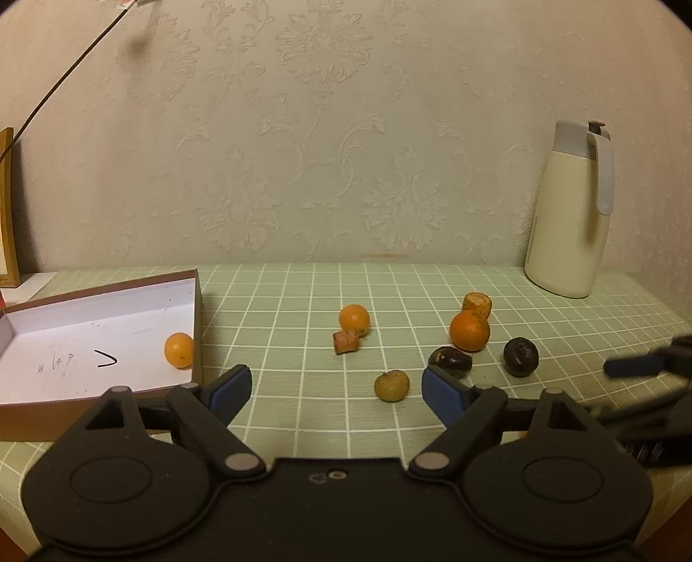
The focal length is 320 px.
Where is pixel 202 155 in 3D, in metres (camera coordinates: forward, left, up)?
(0.441, 0.216, 0.216)

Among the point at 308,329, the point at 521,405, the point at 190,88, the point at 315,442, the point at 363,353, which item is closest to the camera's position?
the point at 521,405

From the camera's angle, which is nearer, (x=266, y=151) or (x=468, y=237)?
(x=266, y=151)

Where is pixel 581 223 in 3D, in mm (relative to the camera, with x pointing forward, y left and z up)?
(360, -348, 101)

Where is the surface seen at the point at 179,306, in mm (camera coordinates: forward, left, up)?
(377, 206, -17)

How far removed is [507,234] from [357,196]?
0.277 meters

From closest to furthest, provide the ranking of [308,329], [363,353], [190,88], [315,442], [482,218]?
[315,442] → [363,353] → [308,329] → [190,88] → [482,218]

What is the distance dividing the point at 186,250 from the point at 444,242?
17.42 inches

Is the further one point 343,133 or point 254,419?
point 343,133

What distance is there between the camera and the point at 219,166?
0.452 m

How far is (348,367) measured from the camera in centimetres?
29.3

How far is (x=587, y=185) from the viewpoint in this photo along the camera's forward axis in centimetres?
33.4

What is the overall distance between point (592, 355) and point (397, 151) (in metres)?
0.395

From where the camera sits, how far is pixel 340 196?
0.484m

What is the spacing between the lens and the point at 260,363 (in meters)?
0.293

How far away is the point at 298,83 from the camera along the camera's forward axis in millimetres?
400

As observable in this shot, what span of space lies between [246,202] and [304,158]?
114mm

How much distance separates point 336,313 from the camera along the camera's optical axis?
376 mm

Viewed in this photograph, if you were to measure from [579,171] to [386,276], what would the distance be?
33.5 centimetres

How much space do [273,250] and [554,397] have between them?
48.2 cm

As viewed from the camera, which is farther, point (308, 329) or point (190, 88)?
point (190, 88)

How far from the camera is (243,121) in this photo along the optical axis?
422 mm

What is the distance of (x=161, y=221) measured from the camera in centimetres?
48.3
